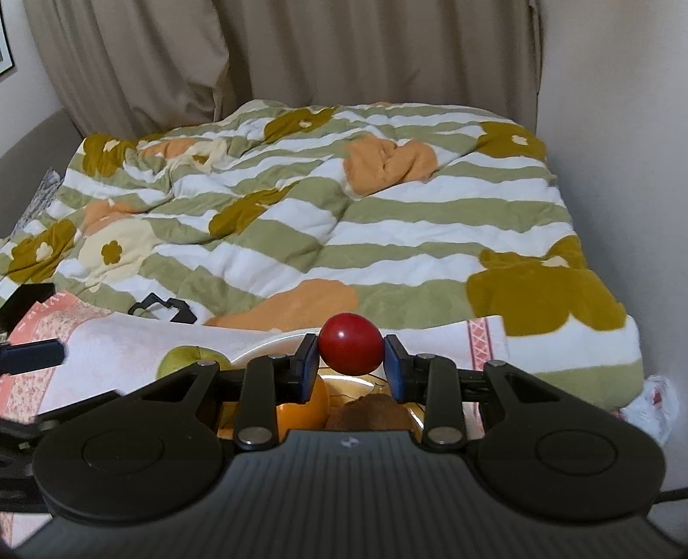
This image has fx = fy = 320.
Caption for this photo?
Gripper holding a red ball-like object
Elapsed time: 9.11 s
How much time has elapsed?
9.11 s
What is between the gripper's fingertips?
A round, shiny red object is between the fingertips.
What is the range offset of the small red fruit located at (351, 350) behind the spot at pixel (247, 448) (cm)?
7 cm
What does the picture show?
A black gripper holds a round red object above a plate of fruit, with a striped, flowery bedspread behind it.
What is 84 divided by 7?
12
